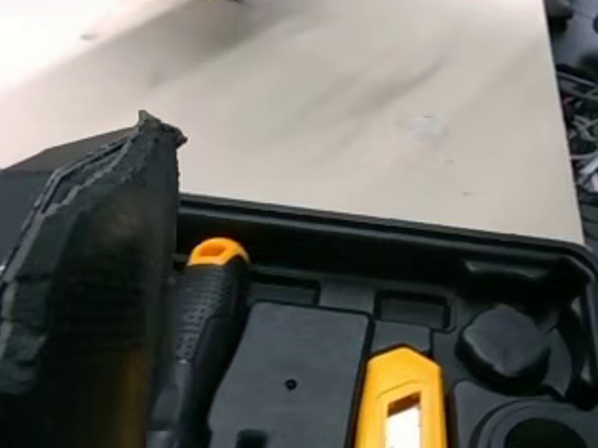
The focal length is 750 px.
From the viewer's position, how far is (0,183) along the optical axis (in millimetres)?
73

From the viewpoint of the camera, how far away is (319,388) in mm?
225

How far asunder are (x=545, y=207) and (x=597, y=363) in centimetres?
11.9

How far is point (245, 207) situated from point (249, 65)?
0.153 m

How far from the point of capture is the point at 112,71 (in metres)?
0.387

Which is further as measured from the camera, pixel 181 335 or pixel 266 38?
pixel 266 38

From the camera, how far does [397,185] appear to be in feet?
1.106

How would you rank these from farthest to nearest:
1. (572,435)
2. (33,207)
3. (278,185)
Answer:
(278,185)
(572,435)
(33,207)

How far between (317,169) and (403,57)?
0.358 feet

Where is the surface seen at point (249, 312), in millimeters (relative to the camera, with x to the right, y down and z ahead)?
(-15, 28, 244)

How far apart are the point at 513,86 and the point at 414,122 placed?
0.070 metres

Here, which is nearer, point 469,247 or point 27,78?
point 469,247

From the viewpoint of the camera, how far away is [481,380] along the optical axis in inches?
9.27

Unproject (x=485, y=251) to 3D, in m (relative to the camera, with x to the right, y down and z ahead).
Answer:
(0.064, 0.009, 0.253)

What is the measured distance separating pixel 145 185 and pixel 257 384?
15.1cm

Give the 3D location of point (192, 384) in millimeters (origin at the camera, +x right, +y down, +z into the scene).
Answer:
(-30, 46, 221)

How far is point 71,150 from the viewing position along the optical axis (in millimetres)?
82

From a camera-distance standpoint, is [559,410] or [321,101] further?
[321,101]

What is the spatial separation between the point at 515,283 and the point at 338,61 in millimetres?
194

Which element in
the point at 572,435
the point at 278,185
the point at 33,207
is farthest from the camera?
the point at 278,185

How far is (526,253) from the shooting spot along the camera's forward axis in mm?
252

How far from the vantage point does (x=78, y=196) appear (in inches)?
2.78

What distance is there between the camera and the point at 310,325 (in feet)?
0.787
